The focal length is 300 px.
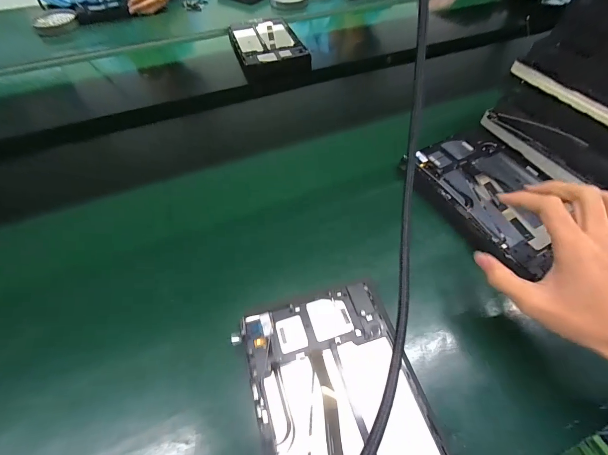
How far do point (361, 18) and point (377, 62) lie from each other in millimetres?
502

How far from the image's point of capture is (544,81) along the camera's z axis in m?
0.409

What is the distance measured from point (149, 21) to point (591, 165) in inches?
43.10

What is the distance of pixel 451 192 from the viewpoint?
43.0 cm

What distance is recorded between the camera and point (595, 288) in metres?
0.253

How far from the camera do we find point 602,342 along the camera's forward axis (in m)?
0.246

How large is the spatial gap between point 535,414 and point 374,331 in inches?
6.87

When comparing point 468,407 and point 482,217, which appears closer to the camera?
point 468,407

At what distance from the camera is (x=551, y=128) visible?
42.5 cm

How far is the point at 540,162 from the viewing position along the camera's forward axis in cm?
44.7

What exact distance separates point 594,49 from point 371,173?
31.6 centimetres

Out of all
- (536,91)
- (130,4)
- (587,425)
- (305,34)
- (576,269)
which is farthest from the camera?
(305,34)

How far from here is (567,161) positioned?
0.423 meters

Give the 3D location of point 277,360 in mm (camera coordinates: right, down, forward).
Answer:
(-27, 136, 305)

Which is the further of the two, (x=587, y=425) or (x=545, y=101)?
(x=545, y=101)

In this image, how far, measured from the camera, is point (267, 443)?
0.268m

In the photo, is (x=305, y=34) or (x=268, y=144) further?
(x=305, y=34)

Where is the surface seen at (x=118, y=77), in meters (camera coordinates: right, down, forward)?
(-0.602, -0.487, 0.972)

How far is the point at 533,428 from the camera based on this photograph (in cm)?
29.2

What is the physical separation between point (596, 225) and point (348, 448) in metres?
0.297

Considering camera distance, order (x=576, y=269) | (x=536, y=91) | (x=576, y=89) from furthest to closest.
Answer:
1. (x=536, y=91)
2. (x=576, y=89)
3. (x=576, y=269)

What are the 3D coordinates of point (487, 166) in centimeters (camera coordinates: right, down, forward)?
(29.4, -9.7, 47.9)

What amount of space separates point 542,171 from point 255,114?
824 mm
